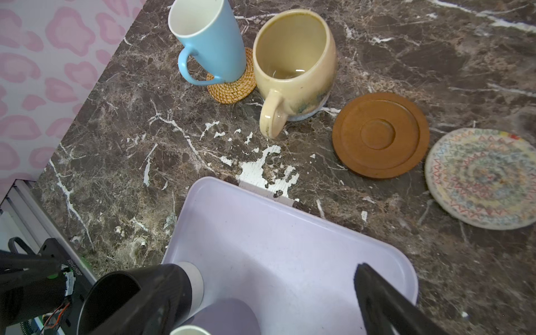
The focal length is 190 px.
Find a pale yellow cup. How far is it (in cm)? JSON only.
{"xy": [294, 54], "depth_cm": 25.5}
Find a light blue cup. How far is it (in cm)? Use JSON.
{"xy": [207, 29], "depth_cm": 23.0}
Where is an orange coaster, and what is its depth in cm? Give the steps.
Pixel: (380, 136)
Opposite edges: (380, 93), (380, 178)
Span in the image = 178 - 93 = 85 px
Real span ≈ 10.7 cm
Depth = focal length · real span / span in the image = 190 · 10.7 / 85 = 23.9 cm
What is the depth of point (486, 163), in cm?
20.5
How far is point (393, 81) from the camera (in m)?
0.259
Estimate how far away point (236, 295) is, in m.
0.252
